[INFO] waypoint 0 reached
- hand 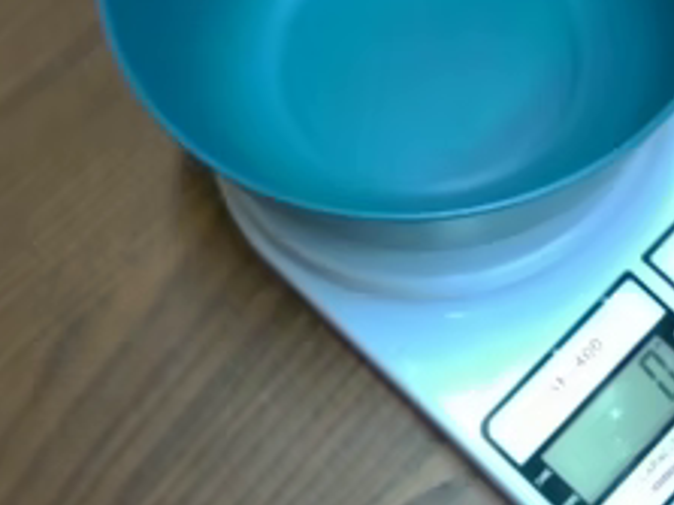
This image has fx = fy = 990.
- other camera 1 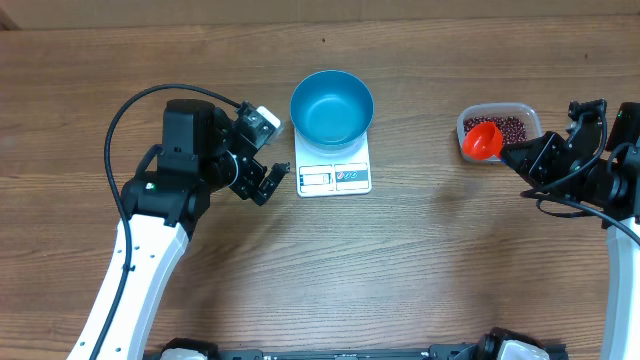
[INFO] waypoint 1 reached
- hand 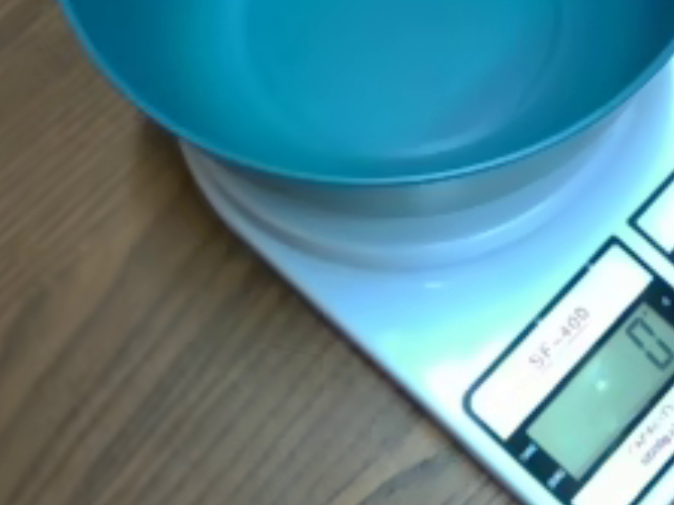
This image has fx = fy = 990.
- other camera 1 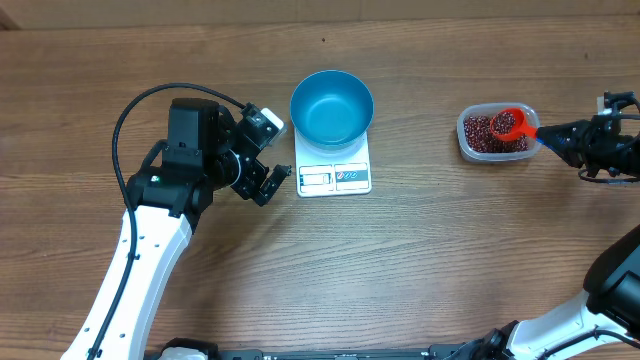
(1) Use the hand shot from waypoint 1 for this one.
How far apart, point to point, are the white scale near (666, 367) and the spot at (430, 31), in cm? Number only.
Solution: 12.0
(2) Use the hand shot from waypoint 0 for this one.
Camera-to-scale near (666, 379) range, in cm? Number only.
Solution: 28.3
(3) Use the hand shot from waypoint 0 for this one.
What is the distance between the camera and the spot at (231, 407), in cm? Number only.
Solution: 32.0
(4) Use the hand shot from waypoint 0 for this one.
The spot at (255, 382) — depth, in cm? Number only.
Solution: 32.2
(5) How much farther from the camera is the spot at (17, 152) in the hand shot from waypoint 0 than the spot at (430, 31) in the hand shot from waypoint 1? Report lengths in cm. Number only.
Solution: 7.5
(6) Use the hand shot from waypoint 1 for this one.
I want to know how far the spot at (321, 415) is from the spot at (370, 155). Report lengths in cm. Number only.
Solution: 8.0
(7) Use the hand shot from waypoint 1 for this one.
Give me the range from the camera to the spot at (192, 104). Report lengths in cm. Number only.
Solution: 26.7
